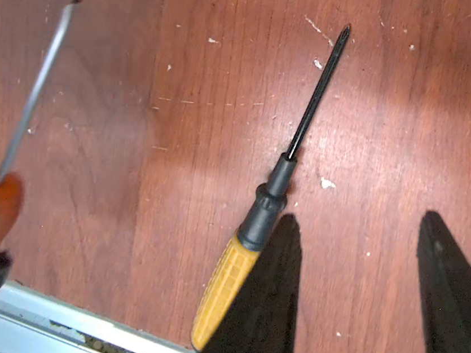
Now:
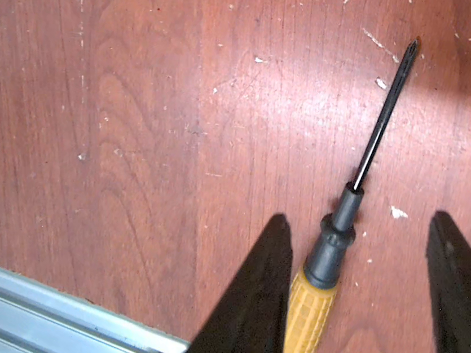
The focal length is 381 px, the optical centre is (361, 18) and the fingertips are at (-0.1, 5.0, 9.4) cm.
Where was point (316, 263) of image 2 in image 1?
[249, 227]
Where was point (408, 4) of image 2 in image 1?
out of view
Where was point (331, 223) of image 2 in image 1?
[266, 189]
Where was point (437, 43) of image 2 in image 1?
[366, 30]
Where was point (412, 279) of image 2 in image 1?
[336, 248]
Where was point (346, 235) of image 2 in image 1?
[278, 199]
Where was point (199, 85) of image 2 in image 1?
[155, 63]
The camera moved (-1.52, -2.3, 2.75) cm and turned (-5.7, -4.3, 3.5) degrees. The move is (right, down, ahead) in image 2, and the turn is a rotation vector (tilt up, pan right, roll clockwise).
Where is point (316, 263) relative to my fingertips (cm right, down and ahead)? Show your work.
In image 1: (249, 227)
Lens distortion: small
Corrected for the turn = (249, 227) rotated by (5.7, 4.3, -3.5) degrees = (295, 182)
Parallax in y = 182 − 263 = -81 px
Pixels from centre = 182 − 18 = 164 px
Depth = (focal length × move down − pixels from centre × move ahead) / parallax = (381 × (-2.3) − 164 × 2.75) / (-81) = (-876.3 − 451) / (-81) = -1327.3 / (-81) = 16.4 cm
Right of the camera ≈ -1.9 cm
Down from the camera ≈ 9.9 cm
Offset = (right, down, depth) − fingertips = (-1.9, 9.9, 16.4) − (-0.1, 5.0, 9.4) = (-1.8, 4.9, 7.0) cm
Between the fingers? no
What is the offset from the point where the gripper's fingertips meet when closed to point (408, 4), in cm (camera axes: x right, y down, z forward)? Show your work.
In image 1: out of view, so can't triangulate
Estimated depth ≈ 15.5 cm
Right of the camera = (x − centre x) × depth / focal length = (408 − 361) × 15.5 / 381 = 1.9 cm
Down from the camera = (y − centre y) × depth / focal length = (4 − 18) × 15.5 / 381 = -0.6 cm
Offset = (right, down, depth) − fingertips = (1.9, -0.6, 15.5) − (-0.1, 5.0, 9.4) = (2.0, -5.6, 6.1) cm
Between the fingers? no
